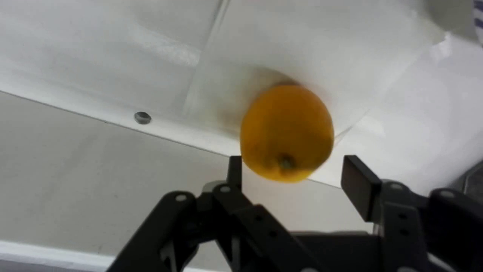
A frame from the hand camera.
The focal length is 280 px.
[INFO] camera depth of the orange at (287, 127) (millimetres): 168
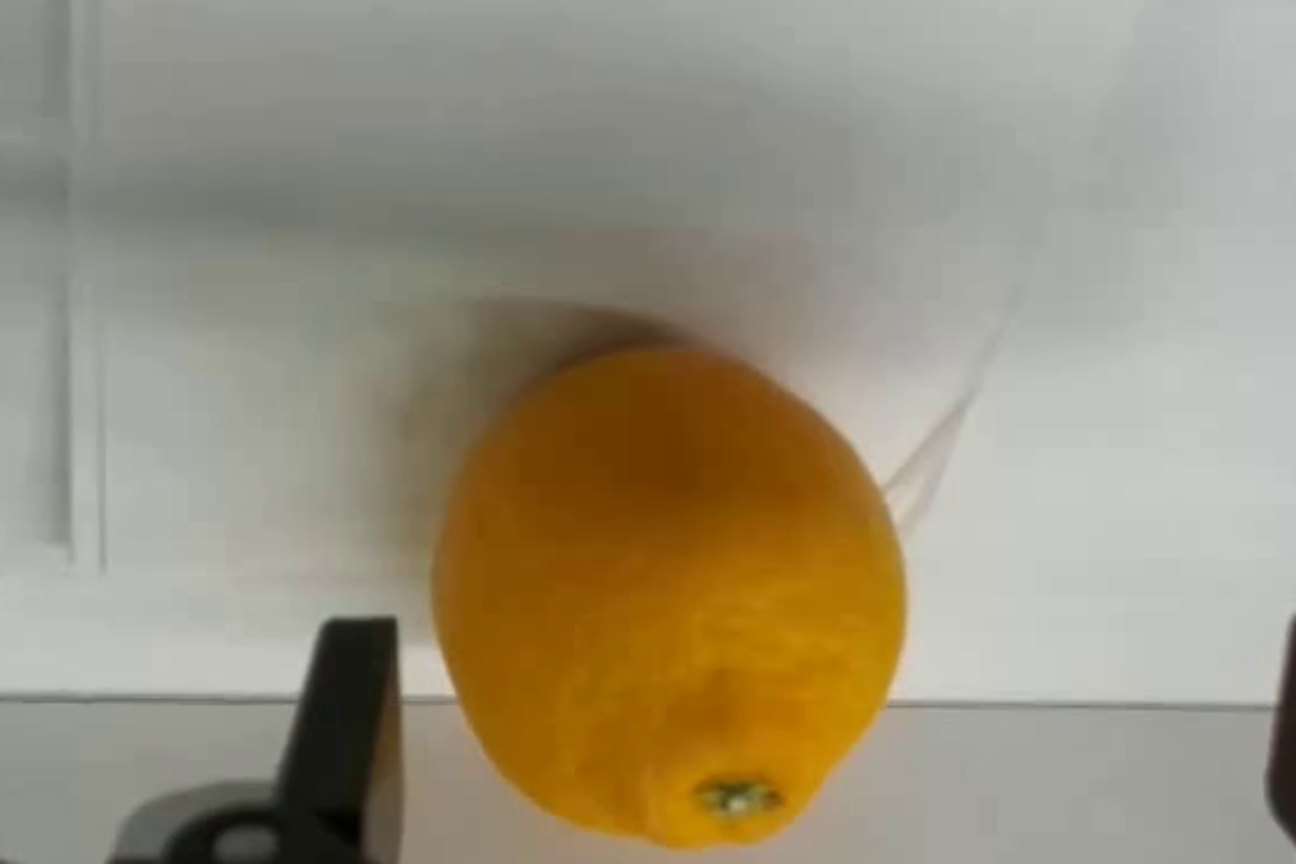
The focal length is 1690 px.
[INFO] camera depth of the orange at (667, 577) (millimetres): 190
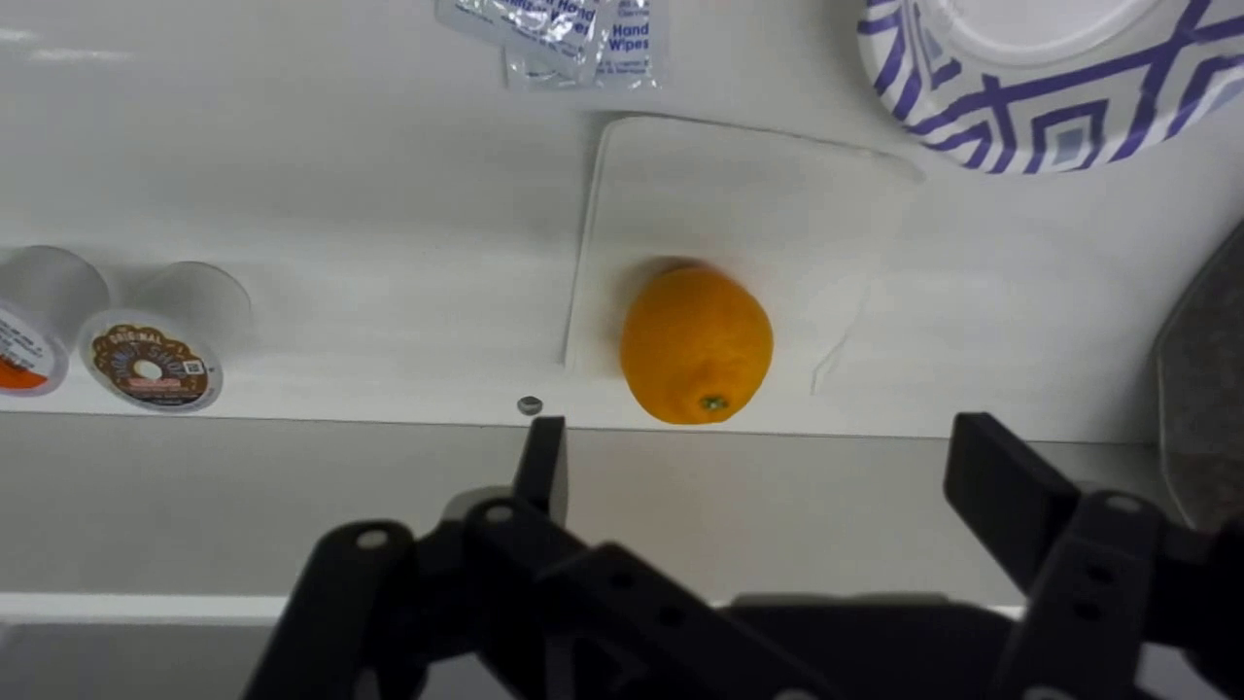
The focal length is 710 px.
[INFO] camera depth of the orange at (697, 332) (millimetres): 269
